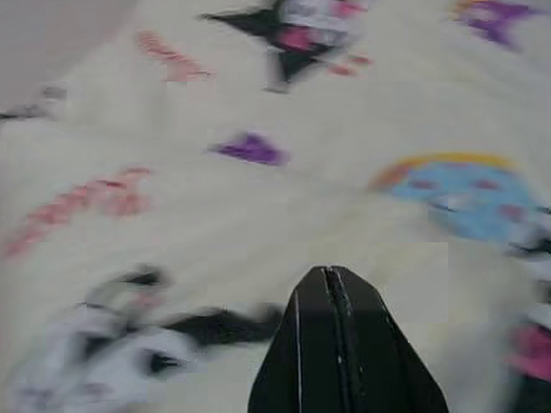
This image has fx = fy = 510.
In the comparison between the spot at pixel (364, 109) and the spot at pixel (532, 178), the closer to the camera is the spot at pixel (532, 178).
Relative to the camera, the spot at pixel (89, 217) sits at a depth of 408 mm.
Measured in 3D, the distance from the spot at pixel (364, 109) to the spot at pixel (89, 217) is 310 mm.
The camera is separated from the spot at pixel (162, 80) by 636 mm.
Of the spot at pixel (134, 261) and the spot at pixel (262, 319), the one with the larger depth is the spot at pixel (134, 261).
